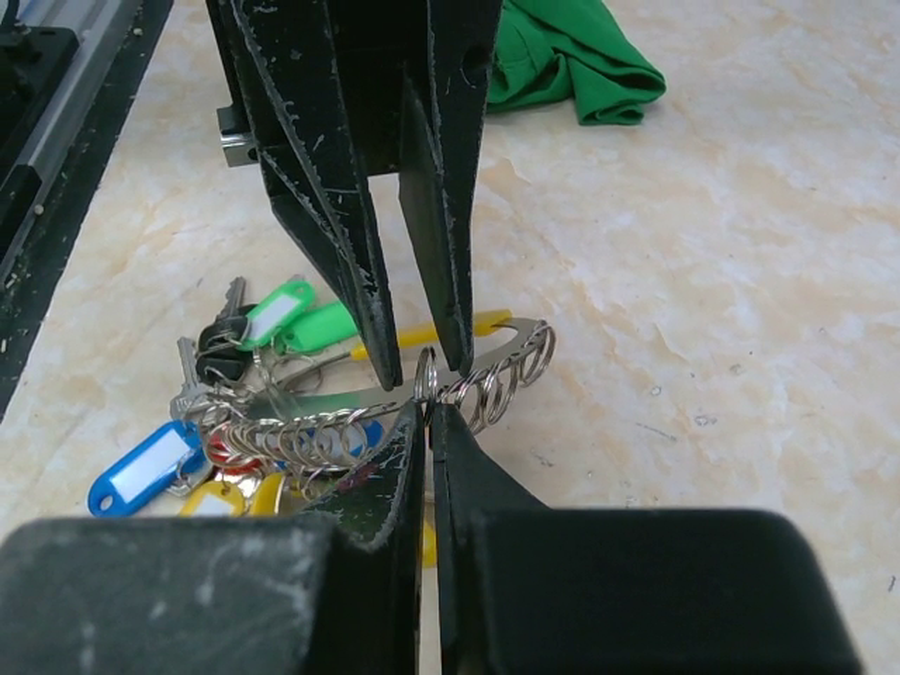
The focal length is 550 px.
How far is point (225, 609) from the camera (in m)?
0.030
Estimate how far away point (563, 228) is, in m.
0.325
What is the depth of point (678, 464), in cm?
24.1
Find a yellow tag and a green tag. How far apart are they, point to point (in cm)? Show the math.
Yellow tag: at (217, 498), depth ≈ 21.6 cm
Green tag: at (288, 301), depth ≈ 26.3 cm
Gap across the image ≈ 8.2 cm
Depth gap = 26.3 − 21.6 = 4.7 cm
Distance = √(gap across the image² + depth gap²) = √(8.2² + 4.7²) = 9.5 cm
